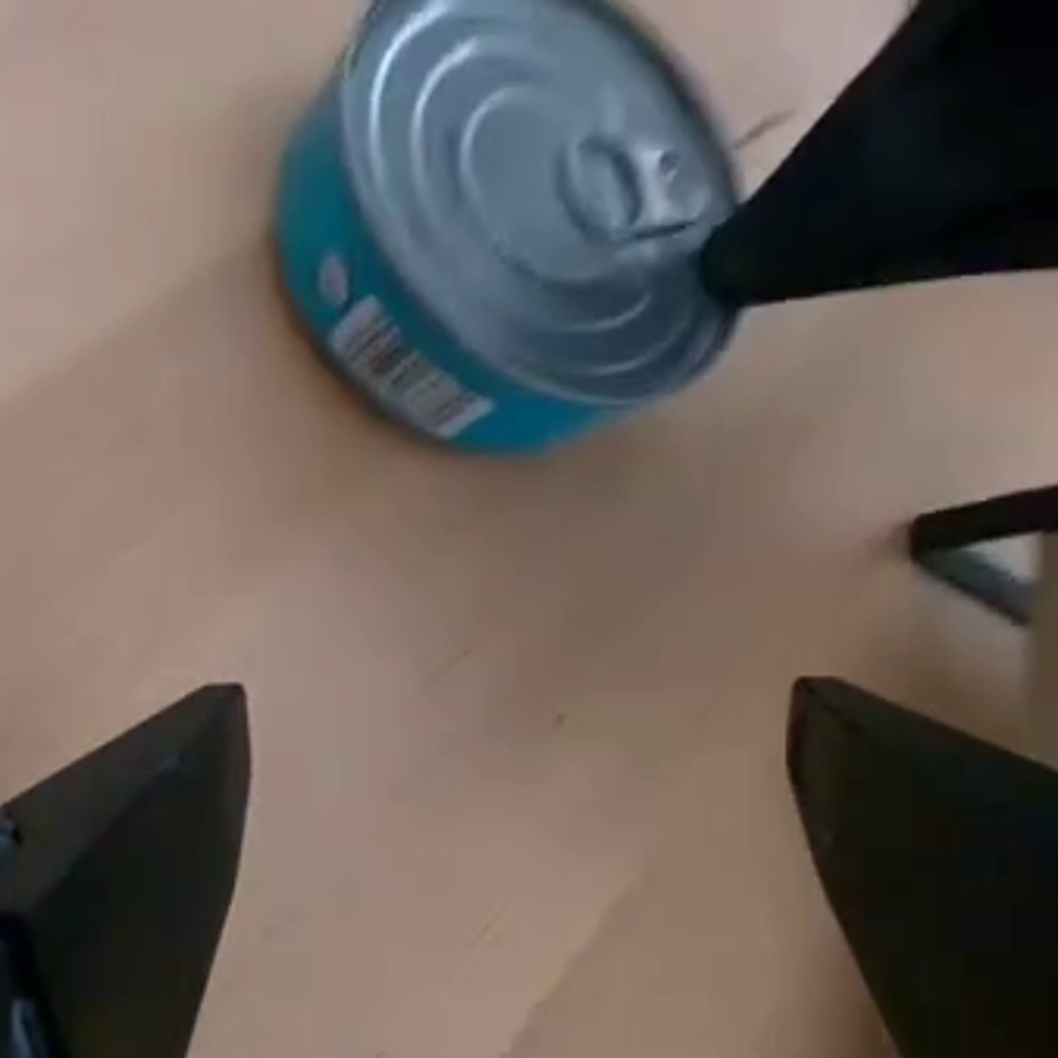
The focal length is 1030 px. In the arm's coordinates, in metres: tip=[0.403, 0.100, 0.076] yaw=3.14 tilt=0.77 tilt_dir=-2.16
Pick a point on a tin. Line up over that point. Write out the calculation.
Tin: at (502, 217)
Where the gripper would land: (263, 774)
Offset right in the image ≈ 0.025 m
Offset up in the image ≈ 0.091 m
Image right, in the arm's axes = (cos(yaw), sin(yaw)) = (cos(3.14), sin(3.14)) = (-1.000, 0.002)
Image up, in the arm's axes = (-sin(yaw), cos(yaw)) = (-0.002, -1.000)
Move = offset right × image right + offset up × image up = 0.025 × (-1.000, 0.002) + 0.091 × (-0.002, -1.000) = (-0.025, -0.091) m
Target = tip + move = (0.403, 0.100) + (-0.025, -0.091) = (0.378, 0.009) m
Length of the move = √((-0.025)² + (-0.091)²) = 0.094 m
Lined up before the move (within 0.02 m)? 0.094 ≥ 0.02, so no
